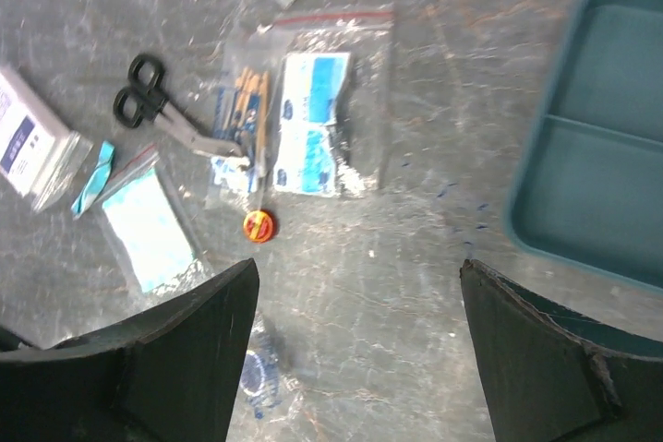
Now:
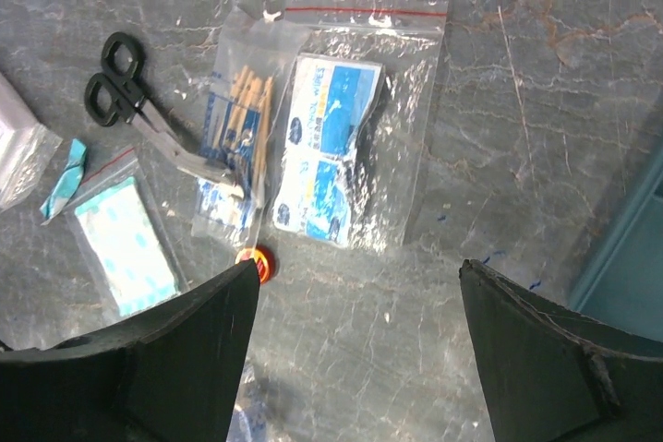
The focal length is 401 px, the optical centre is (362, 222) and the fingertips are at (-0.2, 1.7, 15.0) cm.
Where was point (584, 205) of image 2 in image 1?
[508, 138]
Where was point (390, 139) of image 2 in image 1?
[360, 107]
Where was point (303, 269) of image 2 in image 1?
[300, 224]
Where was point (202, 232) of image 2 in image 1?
[215, 203]
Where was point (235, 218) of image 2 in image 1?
[243, 184]
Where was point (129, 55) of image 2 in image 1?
[151, 71]
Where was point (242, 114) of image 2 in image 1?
[246, 99]
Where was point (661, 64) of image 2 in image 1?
[544, 31]
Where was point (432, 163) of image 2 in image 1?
[394, 123]
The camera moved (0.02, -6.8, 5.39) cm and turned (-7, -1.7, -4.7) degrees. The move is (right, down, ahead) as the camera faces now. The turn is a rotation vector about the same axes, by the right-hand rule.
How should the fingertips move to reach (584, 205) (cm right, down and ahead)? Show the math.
In image 1: (508, 138)
Lens distortion: small
With the camera's turn undone = (508, 138) rotated by (7, 1.7, 4.7) degrees = (535, 97)
Parallax in y = 97 - 205 = -108 px
Pixels from centre = 97 - 222 = -125 px
Depth = (focal length * move down - pixels from centre * move ahead) / parallax = (401 * (-6.8) - (-125) * 5.39) / (-108) = (-2726.8 - (-673.75)) / (-108) = -2053.05 / (-108) = 19.0 cm
Right of the camera = (x - centre x) * depth / focal length = (584 - 362) * 19.0 / 401 = 10.5 cm
Down from the camera = (y - centre y) * depth / focal length = (205 - 222) * 19.0 / 401 = -0.8 cm
From the fingertips = (right, down, depth) - fingertips = (10.5, -0.8, 19.0) - (-0.2, 1.7, 15.0) = (10.7, -2.5, 4.0) cm
Between the fingers? no
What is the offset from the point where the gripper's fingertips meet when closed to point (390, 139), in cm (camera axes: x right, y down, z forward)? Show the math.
In image 1: (360, 107)
Lens distortion: small
With the camera's turn undone = (360, 107) rotated by (7, 1.7, 4.7) degrees = (384, 52)
Parallax in y = 52 - 139 = -87 px
Pixels from centre = 52 - 222 = -170 px
Depth = (focal length * move down - pixels from centre * move ahead) / parallax = (401 * (-6.8) - (-170) * 5.39) / (-87) = (-2726.8 - (-916.3)) / (-87) = -1810.5 / (-87) = 20.8 cm
Right of the camera = (x - centre x) * depth / focal length = (390 - 362) * 20.8 / 401 = 1.5 cm
Down from the camera = (y - centre y) * depth / focal length = (139 - 222) * 20.8 / 401 = -4.3 cm
From the fingertips = (right, down, depth) - fingertips = (1.5, -4.3, 20.8) - (-0.2, 1.7, 15.0) = (1.7, -6.0, 5.8) cm
Between the fingers? no
